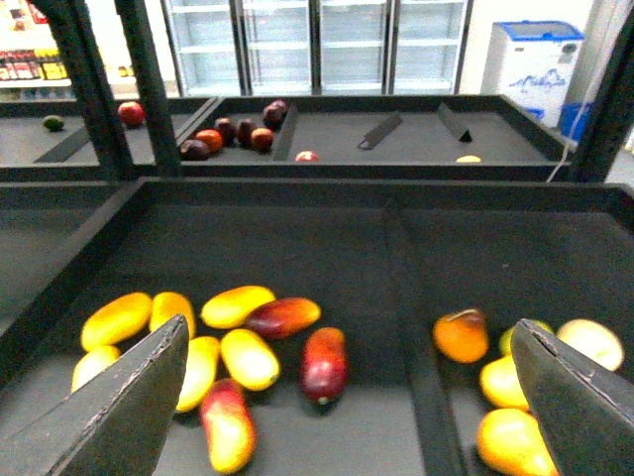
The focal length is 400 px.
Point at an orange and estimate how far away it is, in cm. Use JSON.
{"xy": [461, 336], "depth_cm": 55.3}
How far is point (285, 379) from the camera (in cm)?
54.6
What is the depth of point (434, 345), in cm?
58.6
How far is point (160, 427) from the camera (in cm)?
8.6
